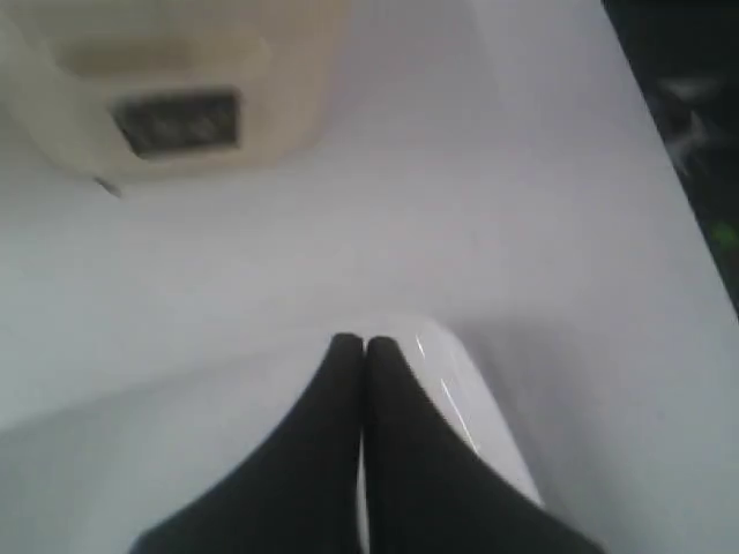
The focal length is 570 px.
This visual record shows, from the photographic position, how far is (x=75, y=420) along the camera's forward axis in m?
0.271

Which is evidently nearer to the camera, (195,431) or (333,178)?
(195,431)

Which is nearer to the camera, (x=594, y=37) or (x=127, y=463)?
(x=127, y=463)

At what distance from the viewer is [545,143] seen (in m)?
0.397

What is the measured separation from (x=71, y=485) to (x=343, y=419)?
0.223m

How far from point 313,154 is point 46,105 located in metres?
0.162

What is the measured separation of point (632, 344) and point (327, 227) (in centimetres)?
18.7

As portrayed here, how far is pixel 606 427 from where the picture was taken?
0.974ft

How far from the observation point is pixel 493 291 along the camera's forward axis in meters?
0.332

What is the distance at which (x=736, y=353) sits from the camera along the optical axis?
326mm

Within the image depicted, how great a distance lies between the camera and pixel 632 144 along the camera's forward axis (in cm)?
40.4

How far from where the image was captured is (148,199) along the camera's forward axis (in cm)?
34.3

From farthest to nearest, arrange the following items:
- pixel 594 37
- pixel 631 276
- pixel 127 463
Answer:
pixel 594 37
pixel 631 276
pixel 127 463

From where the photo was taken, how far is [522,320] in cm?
32.4

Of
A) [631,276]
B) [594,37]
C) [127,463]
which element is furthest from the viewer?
[594,37]

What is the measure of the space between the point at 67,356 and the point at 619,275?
311 millimetres

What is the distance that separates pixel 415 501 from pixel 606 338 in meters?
0.287

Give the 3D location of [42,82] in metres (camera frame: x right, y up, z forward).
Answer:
(-0.130, 0.067, 0.229)

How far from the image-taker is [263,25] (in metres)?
0.225

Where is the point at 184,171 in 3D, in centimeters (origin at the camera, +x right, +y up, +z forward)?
(-10.8, 4.6, 33.5)

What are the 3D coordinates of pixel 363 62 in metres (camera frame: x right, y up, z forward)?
(-0.004, 0.140, 0.424)

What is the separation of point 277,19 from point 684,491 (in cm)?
29.1

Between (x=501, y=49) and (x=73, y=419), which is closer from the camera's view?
(x=73, y=419)
